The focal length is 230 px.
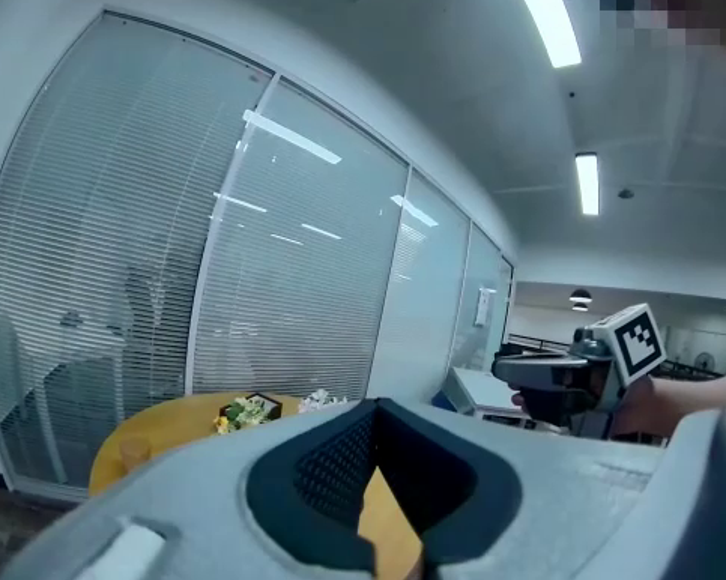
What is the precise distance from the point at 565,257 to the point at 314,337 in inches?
163.31

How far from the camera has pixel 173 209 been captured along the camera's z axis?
0.787 m

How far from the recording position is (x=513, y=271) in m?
3.583

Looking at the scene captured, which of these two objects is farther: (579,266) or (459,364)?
(579,266)

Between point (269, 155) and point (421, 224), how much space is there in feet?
4.039

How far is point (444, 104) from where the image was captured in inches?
76.20

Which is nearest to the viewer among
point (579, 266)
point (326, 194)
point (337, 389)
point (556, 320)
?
point (326, 194)

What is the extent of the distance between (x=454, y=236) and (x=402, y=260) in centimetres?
84.6

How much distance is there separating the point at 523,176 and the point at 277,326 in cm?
377.6

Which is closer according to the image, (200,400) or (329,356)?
(200,400)

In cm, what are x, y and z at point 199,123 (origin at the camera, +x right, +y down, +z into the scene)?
(-76.1, -75.2, 78.2)

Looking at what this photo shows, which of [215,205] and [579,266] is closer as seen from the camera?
[215,205]

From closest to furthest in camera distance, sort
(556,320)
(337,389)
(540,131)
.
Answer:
(337,389)
(540,131)
(556,320)

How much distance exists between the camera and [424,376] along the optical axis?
78.18 inches

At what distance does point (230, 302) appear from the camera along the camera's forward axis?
97.5 centimetres

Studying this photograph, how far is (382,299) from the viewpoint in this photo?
1.564 m

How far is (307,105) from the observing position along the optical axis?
1.085 metres

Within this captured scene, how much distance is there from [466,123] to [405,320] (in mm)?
2440

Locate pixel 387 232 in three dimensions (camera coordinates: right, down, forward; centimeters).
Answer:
(16.4, -40.3, 154.2)

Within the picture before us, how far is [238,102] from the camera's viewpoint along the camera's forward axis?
0.867 m

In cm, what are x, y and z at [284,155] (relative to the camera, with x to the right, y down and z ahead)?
(-41.2, -69.4, 105.5)

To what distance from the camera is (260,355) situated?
3.539 ft

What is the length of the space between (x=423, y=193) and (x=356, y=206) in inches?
28.95
